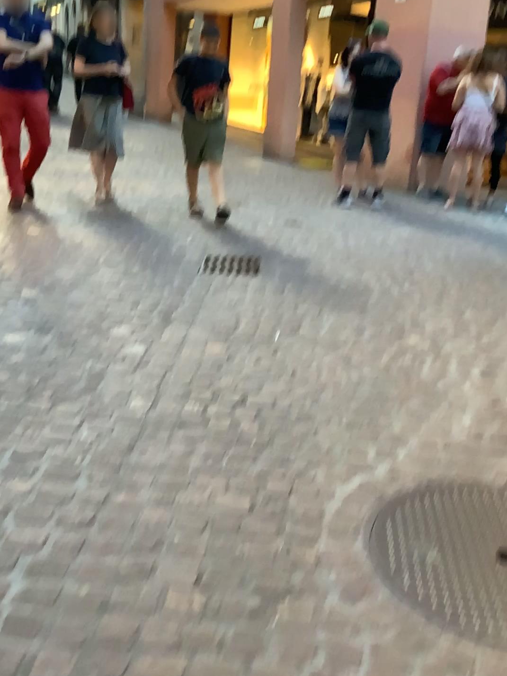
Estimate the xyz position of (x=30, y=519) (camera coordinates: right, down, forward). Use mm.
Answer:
(-601, 489, 2076)

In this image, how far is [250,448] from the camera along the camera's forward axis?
100 inches

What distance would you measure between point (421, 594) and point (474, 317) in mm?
2412

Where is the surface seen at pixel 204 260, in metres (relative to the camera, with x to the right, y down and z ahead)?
(-0.32, -0.51, 4.91)

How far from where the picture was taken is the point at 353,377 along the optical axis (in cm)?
316

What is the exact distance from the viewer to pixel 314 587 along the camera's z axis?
1.88 metres

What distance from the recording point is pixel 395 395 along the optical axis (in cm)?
300

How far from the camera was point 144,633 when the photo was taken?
171cm

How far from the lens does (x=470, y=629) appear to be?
1760 millimetres

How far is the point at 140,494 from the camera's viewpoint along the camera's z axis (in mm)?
2233

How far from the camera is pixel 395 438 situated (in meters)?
2.66

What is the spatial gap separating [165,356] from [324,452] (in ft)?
3.32

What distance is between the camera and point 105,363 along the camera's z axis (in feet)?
10.3

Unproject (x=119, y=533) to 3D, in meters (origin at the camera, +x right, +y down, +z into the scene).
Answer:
(-0.36, 0.52, 2.05)

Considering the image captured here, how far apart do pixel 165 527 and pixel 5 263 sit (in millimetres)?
2717

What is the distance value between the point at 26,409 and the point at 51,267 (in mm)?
1849
